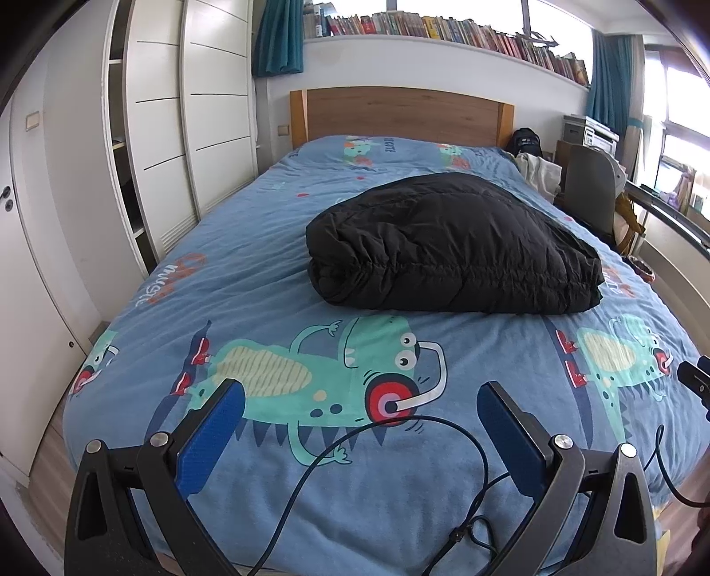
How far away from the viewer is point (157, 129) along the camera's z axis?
71.6 centimetres

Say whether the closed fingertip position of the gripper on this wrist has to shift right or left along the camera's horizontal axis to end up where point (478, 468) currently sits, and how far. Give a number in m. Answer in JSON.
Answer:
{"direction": "right", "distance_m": 0.122}

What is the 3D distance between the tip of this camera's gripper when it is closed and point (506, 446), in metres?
0.078

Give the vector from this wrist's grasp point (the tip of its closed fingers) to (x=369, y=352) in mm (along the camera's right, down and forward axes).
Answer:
(13, 32, 218)

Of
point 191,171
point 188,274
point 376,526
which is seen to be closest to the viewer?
point 376,526

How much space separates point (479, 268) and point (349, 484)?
303mm

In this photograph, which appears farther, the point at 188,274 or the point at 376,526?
the point at 188,274

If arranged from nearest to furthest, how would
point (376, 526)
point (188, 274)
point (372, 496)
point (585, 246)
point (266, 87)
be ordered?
point (376, 526) → point (372, 496) → point (585, 246) → point (188, 274) → point (266, 87)

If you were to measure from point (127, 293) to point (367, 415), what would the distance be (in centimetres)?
114.7

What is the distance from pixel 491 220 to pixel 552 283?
13.5 centimetres

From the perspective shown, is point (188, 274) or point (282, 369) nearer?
point (282, 369)

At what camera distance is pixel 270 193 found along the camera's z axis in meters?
0.940

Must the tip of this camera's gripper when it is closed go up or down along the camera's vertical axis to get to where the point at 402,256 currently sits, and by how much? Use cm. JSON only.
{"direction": "up", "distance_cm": 9.3}

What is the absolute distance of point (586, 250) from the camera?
380 mm

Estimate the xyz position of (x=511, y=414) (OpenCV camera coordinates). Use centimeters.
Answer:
(5.3, 4.0, 7.7)

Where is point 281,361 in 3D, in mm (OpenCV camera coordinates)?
(-101, 79, 337)

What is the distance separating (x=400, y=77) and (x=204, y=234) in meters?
1.680

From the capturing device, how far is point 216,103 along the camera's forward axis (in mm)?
1025

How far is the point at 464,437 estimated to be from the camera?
250 mm

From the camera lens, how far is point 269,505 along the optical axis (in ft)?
0.641

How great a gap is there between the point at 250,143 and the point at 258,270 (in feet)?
4.995

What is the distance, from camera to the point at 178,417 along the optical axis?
0.265 m

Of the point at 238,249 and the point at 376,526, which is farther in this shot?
the point at 238,249

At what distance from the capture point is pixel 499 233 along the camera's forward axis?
0.341m

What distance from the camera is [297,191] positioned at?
0.936 metres

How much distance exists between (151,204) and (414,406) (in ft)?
3.828

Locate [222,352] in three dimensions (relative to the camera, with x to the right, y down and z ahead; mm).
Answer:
(-195, 74, 348)
